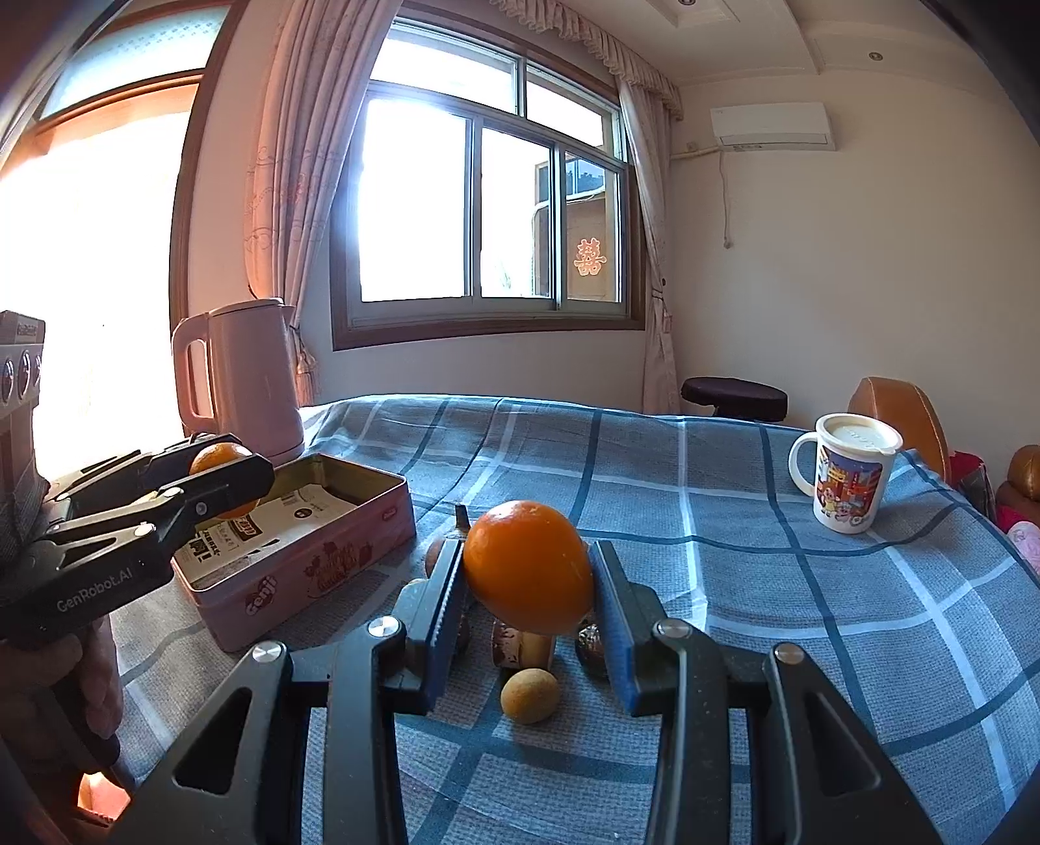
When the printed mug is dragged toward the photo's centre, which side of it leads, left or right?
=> left
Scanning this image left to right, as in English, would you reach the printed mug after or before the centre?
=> after
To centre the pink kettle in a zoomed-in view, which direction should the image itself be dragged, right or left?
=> right
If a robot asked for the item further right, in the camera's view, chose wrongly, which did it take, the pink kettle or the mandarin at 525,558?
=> the pink kettle
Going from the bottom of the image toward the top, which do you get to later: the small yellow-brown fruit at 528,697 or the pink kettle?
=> the pink kettle
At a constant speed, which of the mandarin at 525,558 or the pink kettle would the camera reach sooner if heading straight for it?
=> the mandarin
